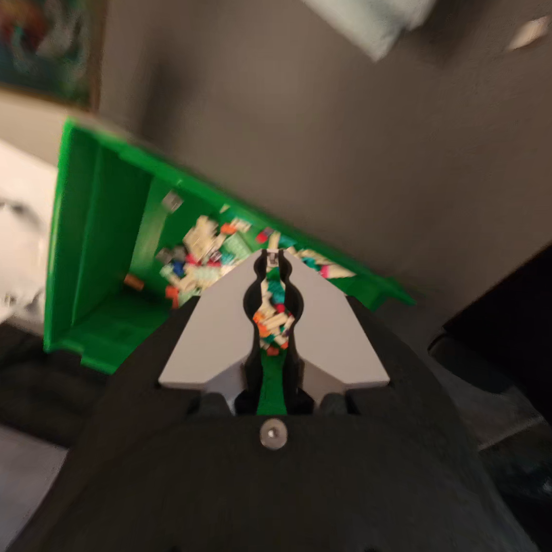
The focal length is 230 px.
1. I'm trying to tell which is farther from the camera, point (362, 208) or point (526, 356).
Point (526, 356)
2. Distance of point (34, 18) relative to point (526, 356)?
22.8 in
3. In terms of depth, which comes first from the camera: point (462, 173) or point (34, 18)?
Point (34, 18)
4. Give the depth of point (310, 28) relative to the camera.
7.7 in
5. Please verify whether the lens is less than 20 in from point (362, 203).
Yes
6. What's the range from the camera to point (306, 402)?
10.2 in
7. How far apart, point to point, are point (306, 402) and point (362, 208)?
8.9 in
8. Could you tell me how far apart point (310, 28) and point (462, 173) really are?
7.7 in
